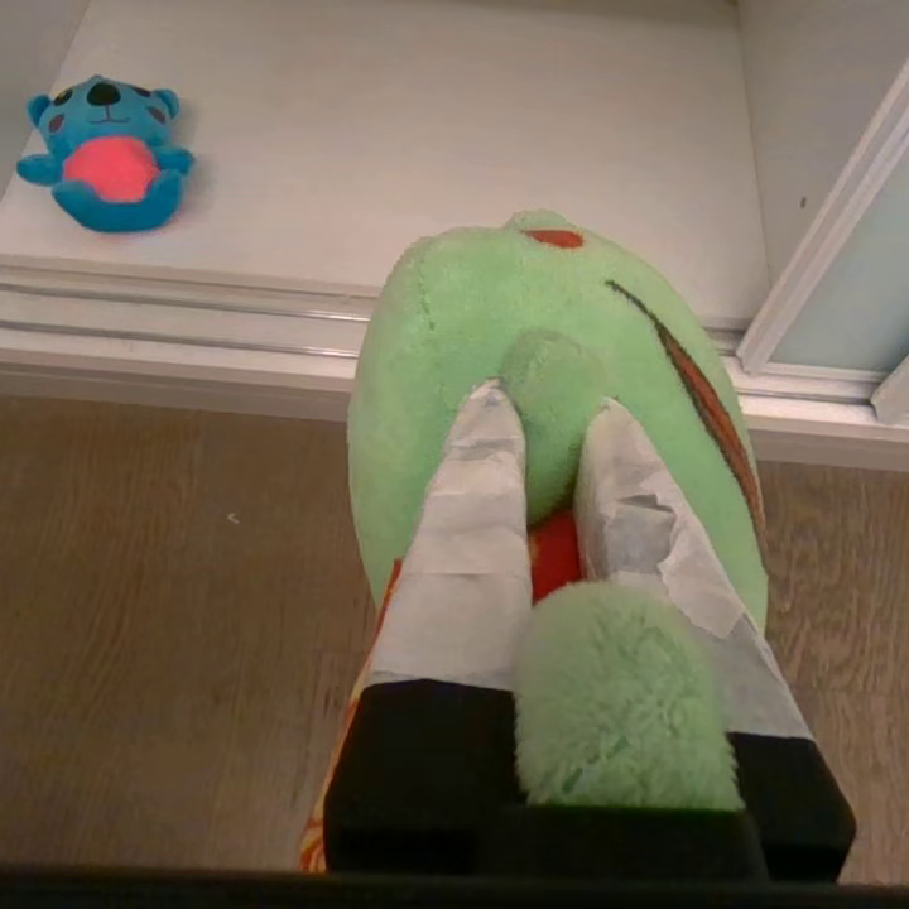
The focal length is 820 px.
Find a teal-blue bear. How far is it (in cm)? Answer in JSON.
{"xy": [114, 166], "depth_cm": 75.0}
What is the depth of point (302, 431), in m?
0.812
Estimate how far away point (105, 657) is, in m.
0.704
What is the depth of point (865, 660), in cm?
74.2
